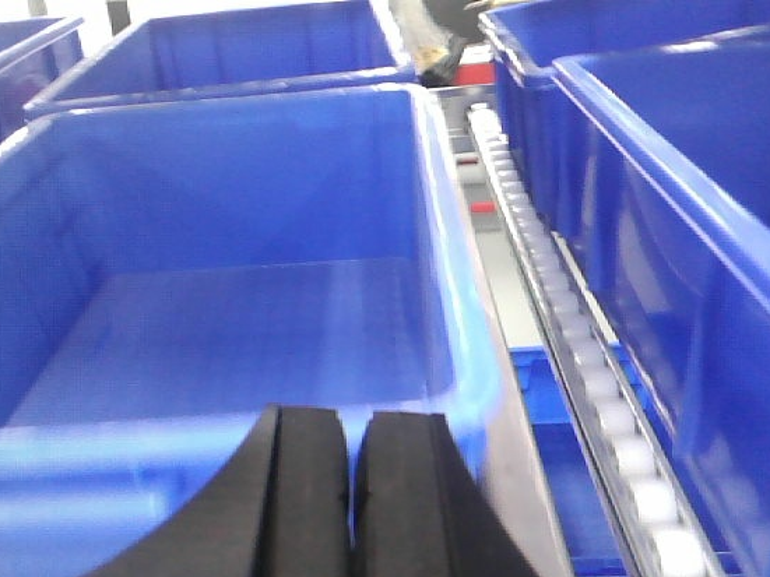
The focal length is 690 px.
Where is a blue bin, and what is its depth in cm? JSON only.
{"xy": [317, 45], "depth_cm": 98.2}
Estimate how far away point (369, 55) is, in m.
0.967
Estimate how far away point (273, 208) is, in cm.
61.1
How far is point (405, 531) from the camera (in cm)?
8.9
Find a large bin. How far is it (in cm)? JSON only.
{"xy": [681, 175], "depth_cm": 34.9}
